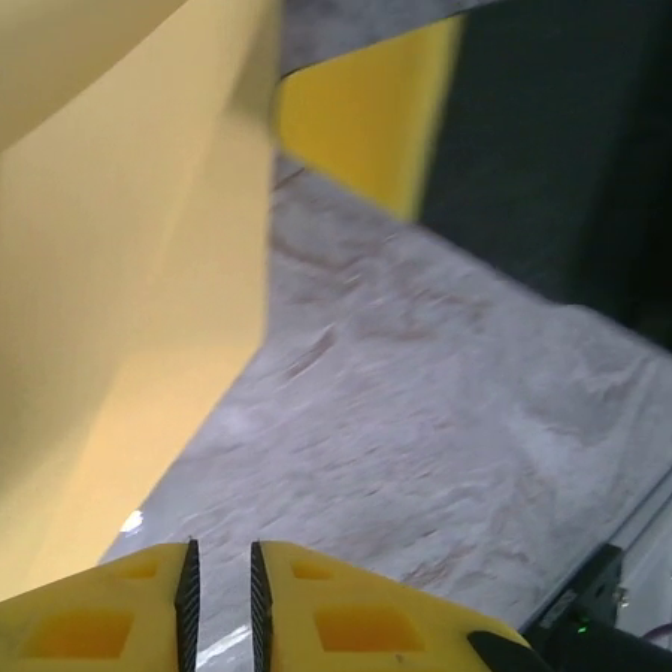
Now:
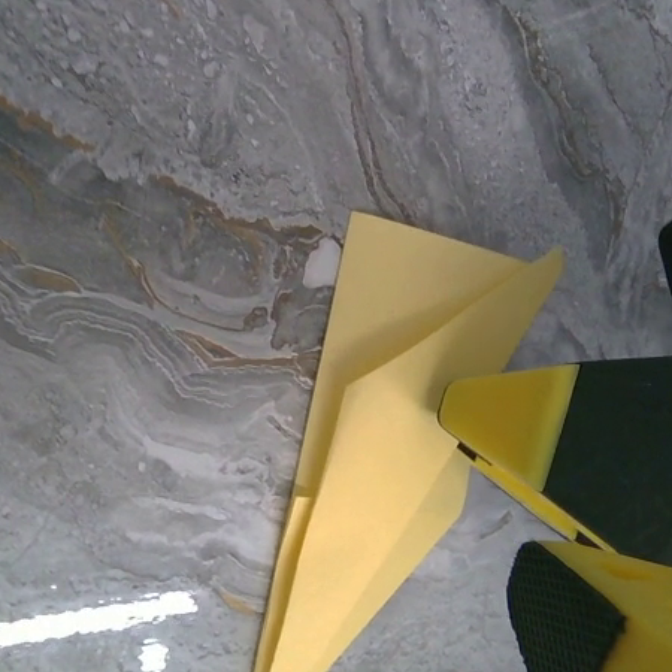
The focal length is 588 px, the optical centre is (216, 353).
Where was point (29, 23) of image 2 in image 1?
out of view
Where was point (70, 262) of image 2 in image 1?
out of view
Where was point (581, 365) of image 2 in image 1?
moved
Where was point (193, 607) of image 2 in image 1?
out of view
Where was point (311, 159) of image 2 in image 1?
out of view
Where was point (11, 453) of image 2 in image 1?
out of view
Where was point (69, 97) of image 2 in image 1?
out of view
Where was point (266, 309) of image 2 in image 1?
out of view
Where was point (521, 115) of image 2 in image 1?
out of view
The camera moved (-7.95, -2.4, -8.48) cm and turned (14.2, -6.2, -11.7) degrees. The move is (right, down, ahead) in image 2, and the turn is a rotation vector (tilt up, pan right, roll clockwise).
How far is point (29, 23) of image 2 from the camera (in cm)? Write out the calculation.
Match in image 1: out of view, so can't triangulate
Estimated depth ≈ 14.2 cm
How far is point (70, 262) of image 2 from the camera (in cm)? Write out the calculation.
Match in image 1: out of view, so can't triangulate
Estimated depth ≈ 15.1 cm
